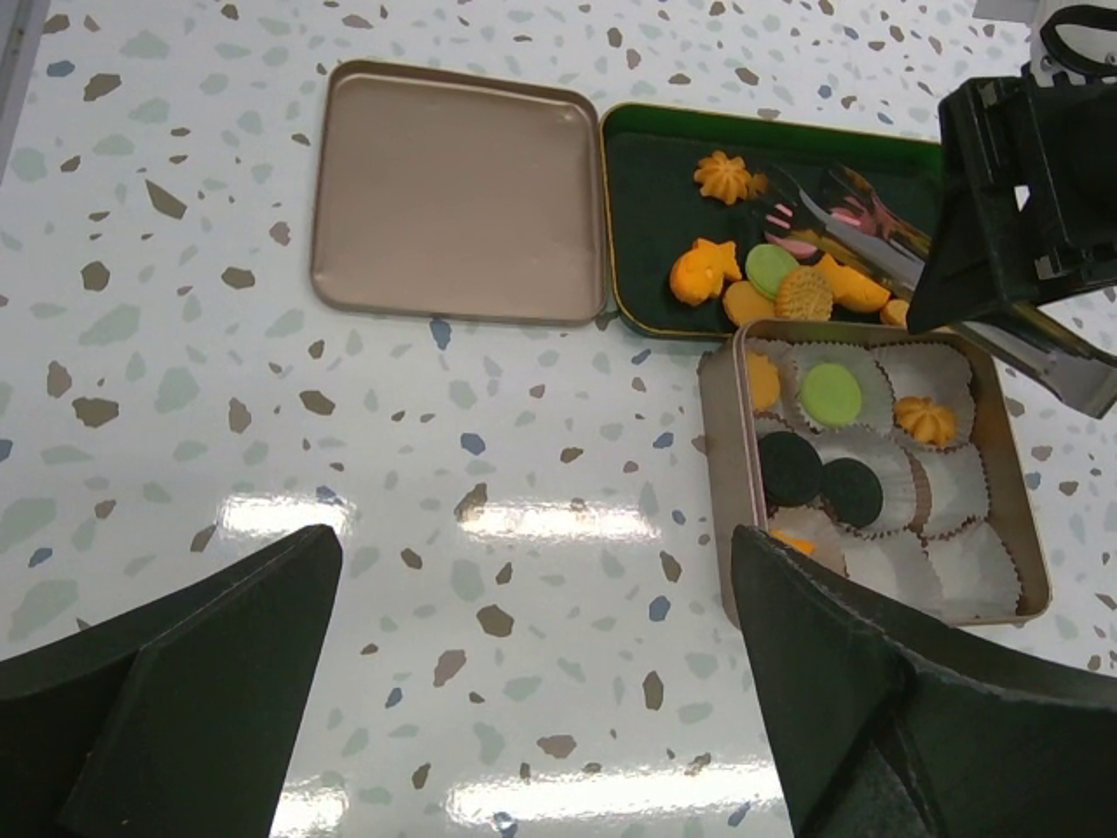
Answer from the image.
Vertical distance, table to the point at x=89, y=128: 0.0 cm
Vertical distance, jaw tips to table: 24.4 cm
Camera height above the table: 39.0 cm
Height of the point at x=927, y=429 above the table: 2.6 cm
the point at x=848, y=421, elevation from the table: 2.0 cm
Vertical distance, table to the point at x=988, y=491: 2.9 cm
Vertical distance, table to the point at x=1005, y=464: 4.8 cm
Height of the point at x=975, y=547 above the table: 2.4 cm
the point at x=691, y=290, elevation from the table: 1.9 cm
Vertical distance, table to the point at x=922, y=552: 2.9 cm
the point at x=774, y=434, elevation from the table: 3.8 cm
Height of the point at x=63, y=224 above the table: 0.0 cm
